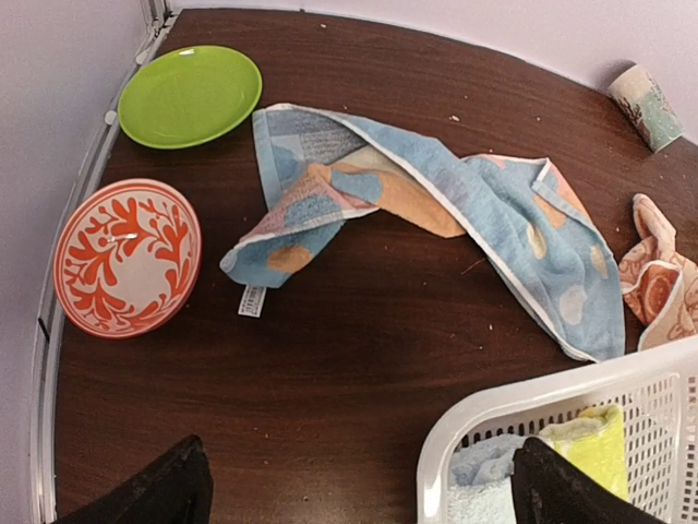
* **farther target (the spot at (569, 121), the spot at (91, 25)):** The spot at (569, 121).
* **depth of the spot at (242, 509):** 221 mm.
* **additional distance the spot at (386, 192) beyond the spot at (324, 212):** 40 mm.
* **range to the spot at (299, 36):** 389 mm.
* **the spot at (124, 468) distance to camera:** 211 mm.
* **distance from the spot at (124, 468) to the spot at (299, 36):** 487 mm.
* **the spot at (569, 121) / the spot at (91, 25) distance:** 628 mm.
